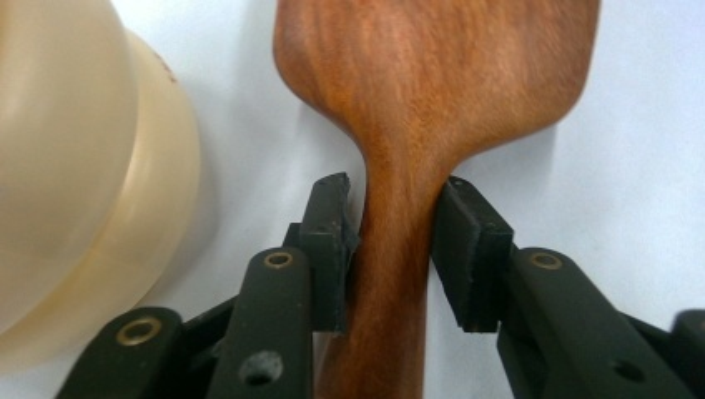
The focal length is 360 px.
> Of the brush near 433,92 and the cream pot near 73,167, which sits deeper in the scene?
the brush
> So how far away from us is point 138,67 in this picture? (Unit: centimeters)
9.2cm
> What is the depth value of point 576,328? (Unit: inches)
2.0in
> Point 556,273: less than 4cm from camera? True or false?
false
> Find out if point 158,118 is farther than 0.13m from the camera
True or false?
false
